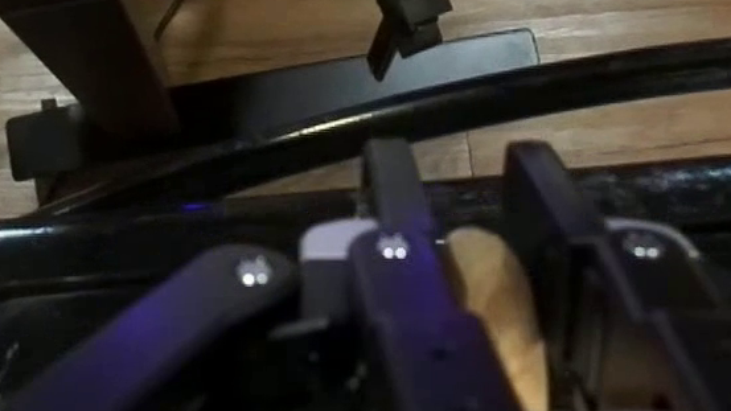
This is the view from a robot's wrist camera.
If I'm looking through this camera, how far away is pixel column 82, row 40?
0.683 m

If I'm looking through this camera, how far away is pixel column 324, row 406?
0.127 m

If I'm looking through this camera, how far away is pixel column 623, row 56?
0.441 m

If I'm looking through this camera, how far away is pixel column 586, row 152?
1.305 m

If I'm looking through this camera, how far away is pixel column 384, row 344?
0.101 m

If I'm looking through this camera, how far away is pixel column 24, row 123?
1.151 m

